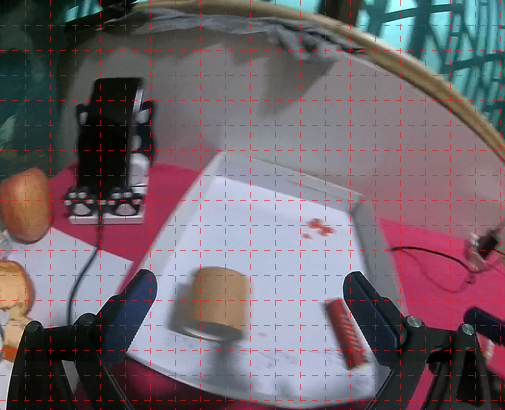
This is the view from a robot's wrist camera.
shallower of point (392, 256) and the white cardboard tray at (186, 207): The white cardboard tray at (186, 207).
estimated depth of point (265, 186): 36.5cm.
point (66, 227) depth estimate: 20.9cm.
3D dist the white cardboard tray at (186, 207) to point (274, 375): 19.7cm.
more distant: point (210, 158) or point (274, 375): Point (210, 158).
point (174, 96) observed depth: 29.5cm.
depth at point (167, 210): 28.0cm.
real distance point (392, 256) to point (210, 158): 33.7cm.
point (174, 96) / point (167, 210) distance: 16.9cm.
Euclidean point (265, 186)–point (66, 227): 30.1cm.
